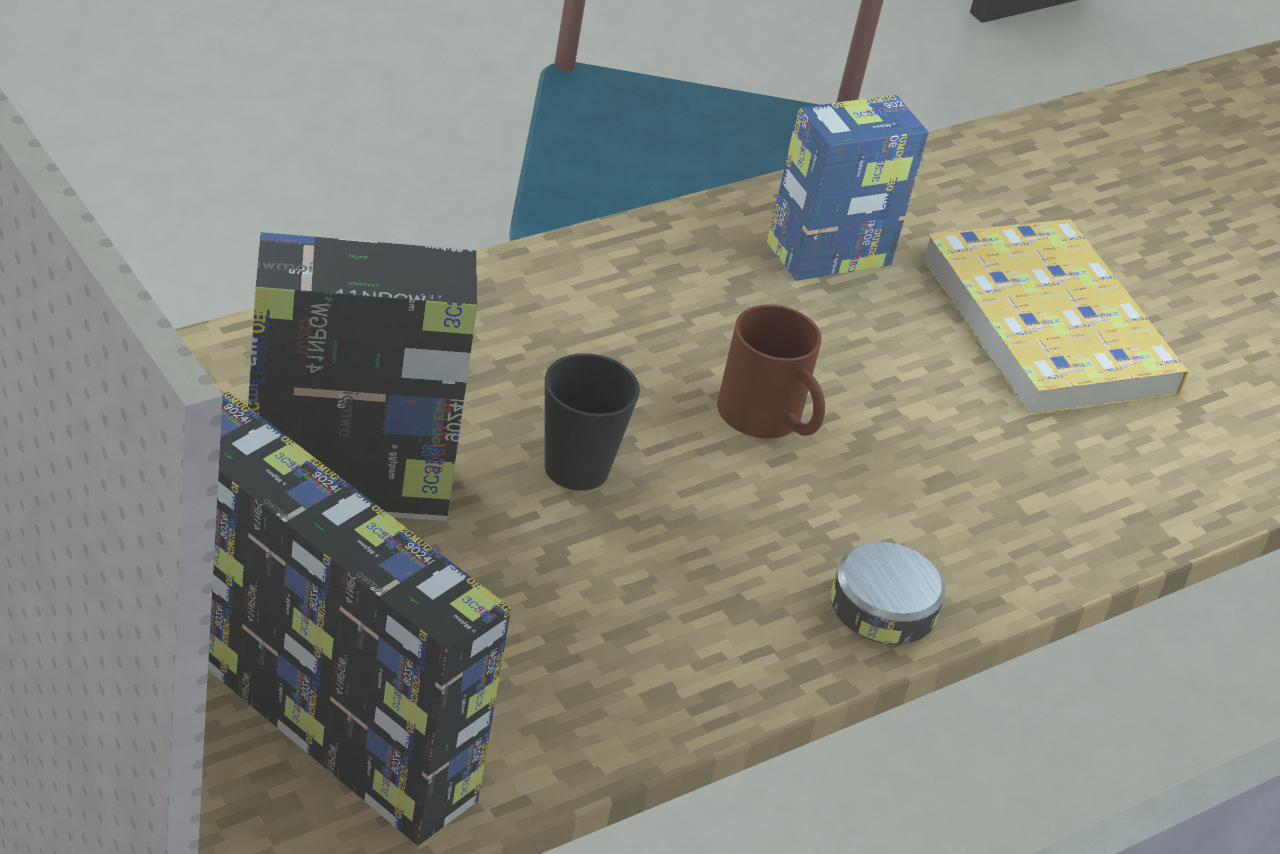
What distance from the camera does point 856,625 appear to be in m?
1.835

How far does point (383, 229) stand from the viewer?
11.908 feet

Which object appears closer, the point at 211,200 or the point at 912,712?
the point at 912,712

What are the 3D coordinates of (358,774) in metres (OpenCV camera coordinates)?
(-0.192, 0.238, 1.638)

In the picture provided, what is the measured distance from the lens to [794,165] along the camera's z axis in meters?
2.137

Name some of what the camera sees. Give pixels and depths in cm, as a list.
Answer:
- cup (586,418): 185.4 cm
- box (367,361): 175.5 cm

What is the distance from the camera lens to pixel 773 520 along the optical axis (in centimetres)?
192.8

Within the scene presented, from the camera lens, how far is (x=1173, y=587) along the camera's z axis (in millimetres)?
1973

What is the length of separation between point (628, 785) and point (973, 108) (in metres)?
2.644

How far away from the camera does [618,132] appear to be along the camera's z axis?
3102 mm

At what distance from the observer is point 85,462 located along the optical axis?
1.342 meters

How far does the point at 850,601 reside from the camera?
1829mm

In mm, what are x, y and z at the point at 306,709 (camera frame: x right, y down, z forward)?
(-229, 194, 1647)

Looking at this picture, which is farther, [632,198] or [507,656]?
[632,198]

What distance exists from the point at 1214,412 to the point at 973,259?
257mm

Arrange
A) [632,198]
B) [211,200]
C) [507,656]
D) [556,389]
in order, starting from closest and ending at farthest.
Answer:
[507,656], [556,389], [632,198], [211,200]

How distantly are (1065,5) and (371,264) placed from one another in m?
2.971

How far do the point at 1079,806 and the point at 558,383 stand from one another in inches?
52.26
